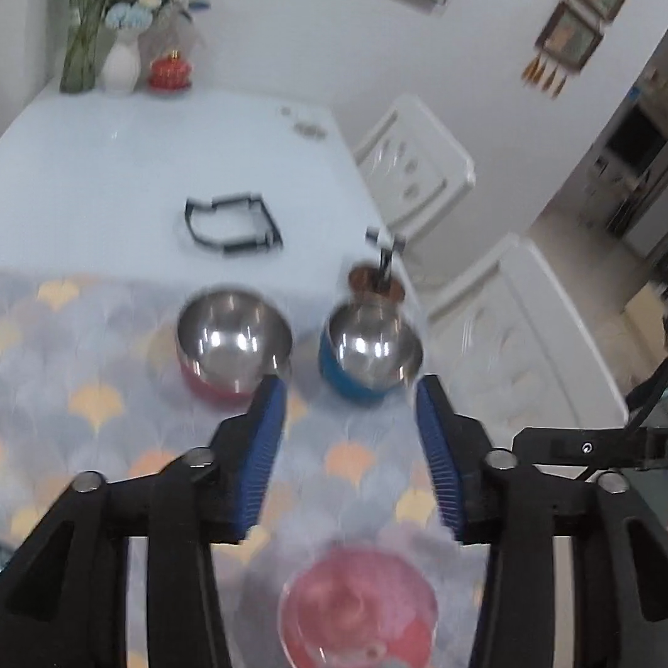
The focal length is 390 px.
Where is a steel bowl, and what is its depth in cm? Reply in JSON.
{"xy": [370, 353], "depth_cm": 45.6}
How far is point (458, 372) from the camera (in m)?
0.58
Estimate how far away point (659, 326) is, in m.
2.34
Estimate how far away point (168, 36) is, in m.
0.72
